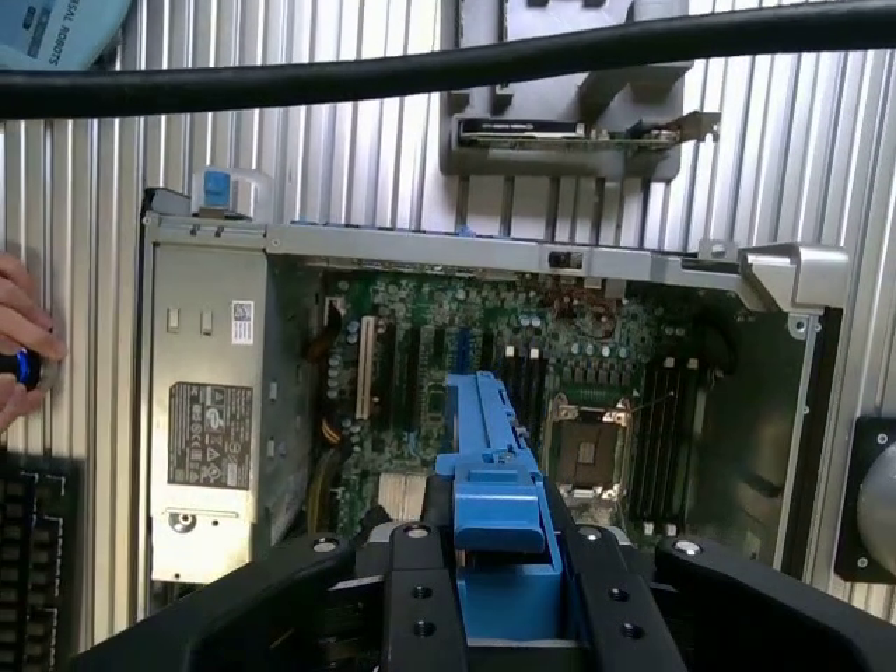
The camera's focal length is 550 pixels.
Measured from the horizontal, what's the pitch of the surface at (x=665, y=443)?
2°

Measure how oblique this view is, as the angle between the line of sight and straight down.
6°

